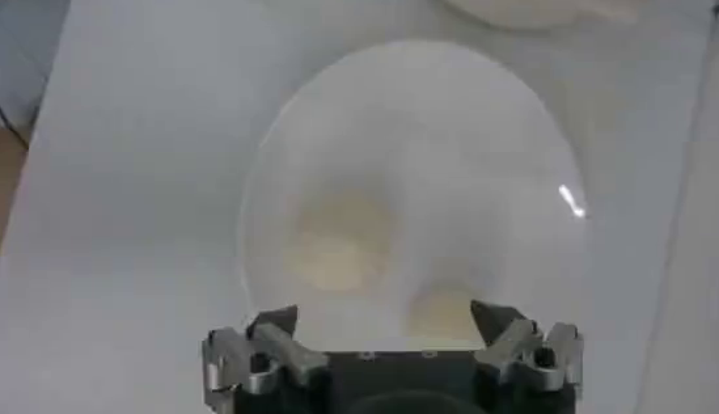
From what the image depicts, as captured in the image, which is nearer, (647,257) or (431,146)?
(431,146)

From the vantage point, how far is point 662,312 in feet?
1.449

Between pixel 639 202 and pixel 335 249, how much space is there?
0.324 metres

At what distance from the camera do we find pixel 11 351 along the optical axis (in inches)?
11.38

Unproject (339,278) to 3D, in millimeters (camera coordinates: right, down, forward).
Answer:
(-16, 57, 344)

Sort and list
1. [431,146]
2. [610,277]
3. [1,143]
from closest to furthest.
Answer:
[431,146] < [610,277] < [1,143]

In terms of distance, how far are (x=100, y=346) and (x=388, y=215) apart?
23.4 centimetres

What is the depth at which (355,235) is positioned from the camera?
349mm

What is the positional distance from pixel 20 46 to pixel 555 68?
879 millimetres

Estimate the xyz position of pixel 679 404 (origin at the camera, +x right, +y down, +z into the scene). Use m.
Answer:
(0.319, 0.196, 0.413)

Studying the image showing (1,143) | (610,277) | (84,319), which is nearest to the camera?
(84,319)

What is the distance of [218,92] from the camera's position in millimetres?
328

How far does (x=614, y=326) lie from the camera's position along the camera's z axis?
0.424 metres

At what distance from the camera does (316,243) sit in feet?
1.112

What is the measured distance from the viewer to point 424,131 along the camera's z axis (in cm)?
36.1

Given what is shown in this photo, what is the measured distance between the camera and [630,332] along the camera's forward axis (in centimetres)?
43.0

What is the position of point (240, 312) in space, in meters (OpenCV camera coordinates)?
(-0.091, 0.081, 0.328)

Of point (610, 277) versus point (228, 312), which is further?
point (610, 277)

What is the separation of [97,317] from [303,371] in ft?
0.825

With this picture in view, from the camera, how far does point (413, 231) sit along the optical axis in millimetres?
362

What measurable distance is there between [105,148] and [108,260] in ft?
0.261

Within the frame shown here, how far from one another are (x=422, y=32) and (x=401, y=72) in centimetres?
5.6

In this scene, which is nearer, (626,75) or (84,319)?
(84,319)
